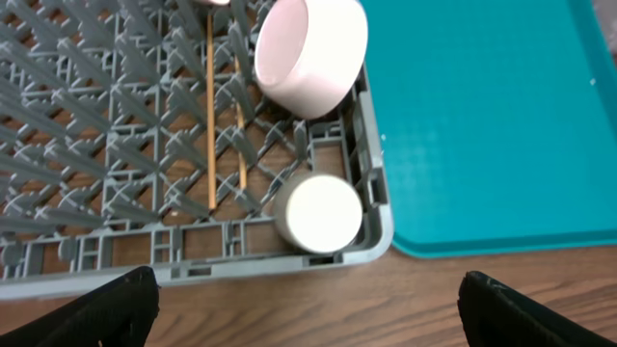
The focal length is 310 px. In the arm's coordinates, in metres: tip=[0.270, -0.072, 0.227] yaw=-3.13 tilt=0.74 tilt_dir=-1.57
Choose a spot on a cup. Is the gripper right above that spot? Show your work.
Cup: at (313, 34)
Where the gripper would land: (305, 273)
Gap right in the picture: about 0.004 m
Gap up in the picture: about 0.179 m
Picture right, in the arm's axes = (cos(yaw), sin(yaw)) = (cos(-3.13), sin(-3.13)) = (-1.000, -0.012)
Picture up, in the arm's axes = (-sin(yaw), cos(yaw)) = (0.012, -1.000)
Move = gap right * picture right + gap up * picture up = 0.004 * (-1.000, -0.012) + 0.179 * (0.012, -1.000) = (-0.002, -0.179) m
Target = tip + move = (0.270, -0.072) + (-0.002, -0.179) = (0.268, -0.251) m
Length of the move = sqrt((-0.002)^2 + (-0.179)^2) = 0.179 m
Lined up (within 0.02 m)? 0.179 >= 0.02, so no
